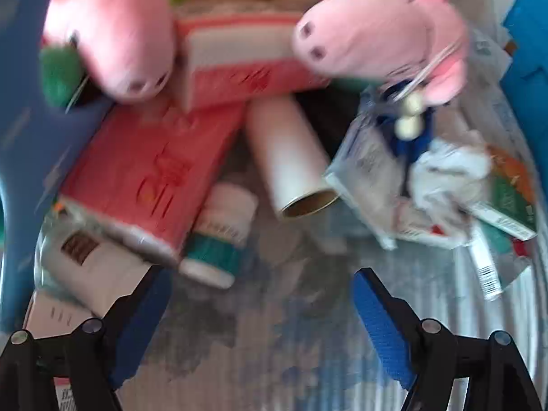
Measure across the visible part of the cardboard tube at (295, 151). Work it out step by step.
Actual span ≈ 4.6 cm
Endpoints: (257, 167), (320, 142)
Span in the image = √((320 − 257)² + (167 − 142)²) = 68 px
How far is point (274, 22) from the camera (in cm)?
14.3
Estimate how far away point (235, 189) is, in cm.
17.5
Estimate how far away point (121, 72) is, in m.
0.110
